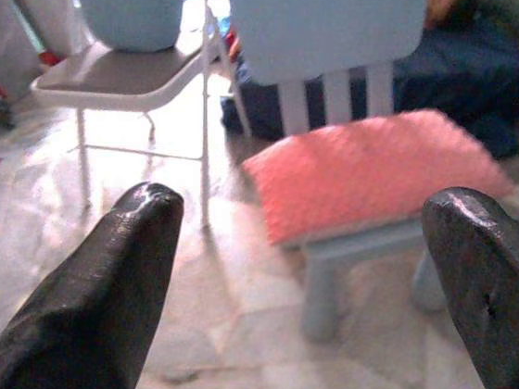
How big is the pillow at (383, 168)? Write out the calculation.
Actual size ≈ 41.2 cm
Edges: (262, 197), (481, 145)
Size in the image = √((481 - 262)² + (197 - 145)²) = 225 px
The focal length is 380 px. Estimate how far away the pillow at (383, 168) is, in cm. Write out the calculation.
Depth = focal length · actual size / size in the image = 380 · 41.2 / 225 = 69.6 cm
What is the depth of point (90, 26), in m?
0.965
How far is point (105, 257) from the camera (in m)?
0.066
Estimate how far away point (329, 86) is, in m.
0.743
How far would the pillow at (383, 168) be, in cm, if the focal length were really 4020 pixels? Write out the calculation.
Depth = focal length · actual size / size in the image = 4020 · 41.2 / 225 = 736.1 cm
